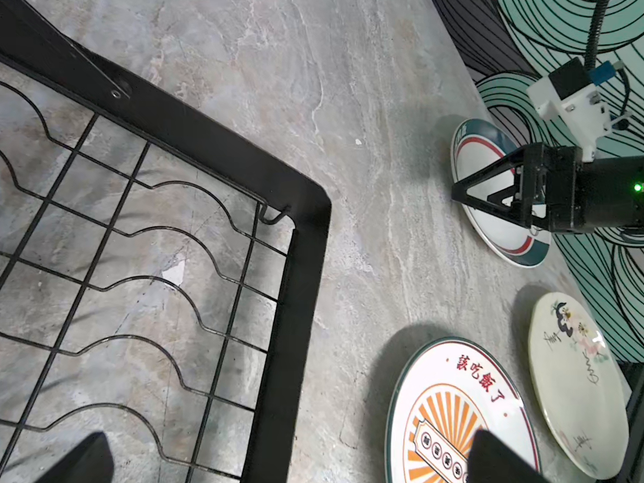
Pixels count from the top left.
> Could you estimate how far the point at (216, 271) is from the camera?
About 10.3 in.
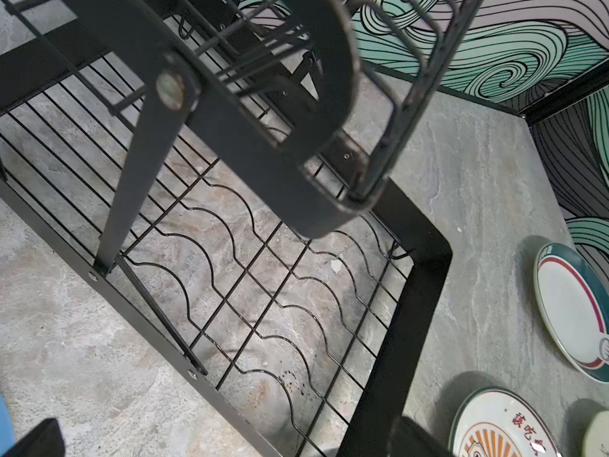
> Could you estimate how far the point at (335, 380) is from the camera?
About 13.5 in.
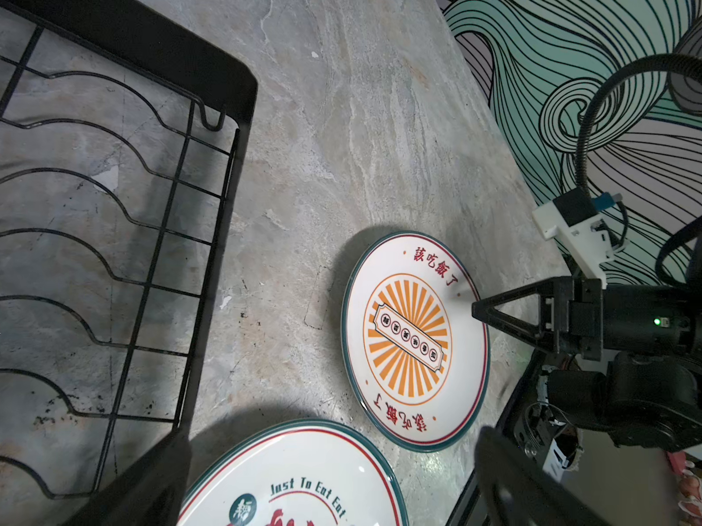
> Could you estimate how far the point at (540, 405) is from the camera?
About 15.2 in.
